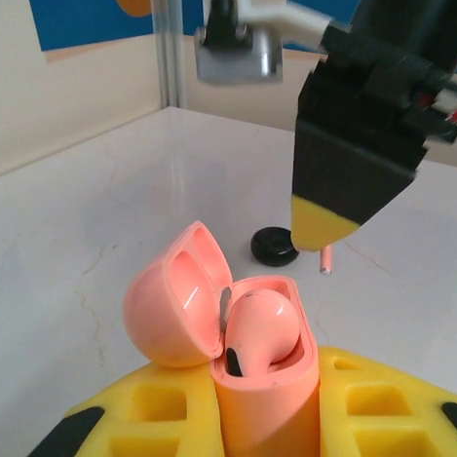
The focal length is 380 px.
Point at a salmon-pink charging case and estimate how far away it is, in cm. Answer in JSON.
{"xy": [270, 410], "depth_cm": 6.5}
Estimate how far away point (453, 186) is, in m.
0.543
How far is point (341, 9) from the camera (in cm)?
61.8
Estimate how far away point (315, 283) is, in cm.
35.4
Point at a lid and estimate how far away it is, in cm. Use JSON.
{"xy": [172, 298], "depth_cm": 6.4}
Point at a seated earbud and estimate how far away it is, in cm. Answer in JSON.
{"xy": [263, 321], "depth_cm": 7.2}
